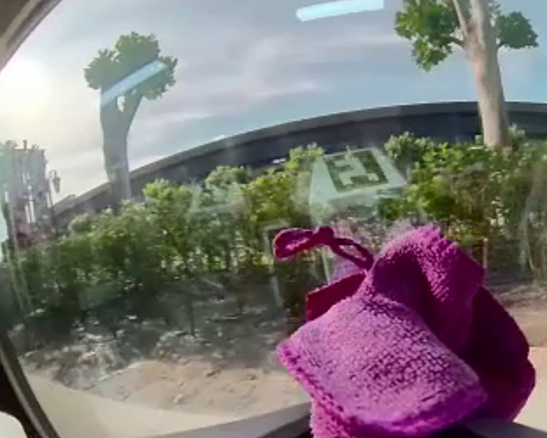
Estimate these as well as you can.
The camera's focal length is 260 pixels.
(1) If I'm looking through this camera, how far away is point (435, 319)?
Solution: Approximately 7.3 centimeters
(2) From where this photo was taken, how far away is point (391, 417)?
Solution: Approximately 5.0 centimeters
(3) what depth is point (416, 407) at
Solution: Approximately 4.9 centimeters
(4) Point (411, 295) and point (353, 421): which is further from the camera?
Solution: Point (411, 295)
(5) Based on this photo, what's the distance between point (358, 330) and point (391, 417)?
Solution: Approximately 2.8 centimeters
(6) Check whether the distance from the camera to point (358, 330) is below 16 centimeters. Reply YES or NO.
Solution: YES
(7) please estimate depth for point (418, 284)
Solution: Approximately 8.0 centimeters
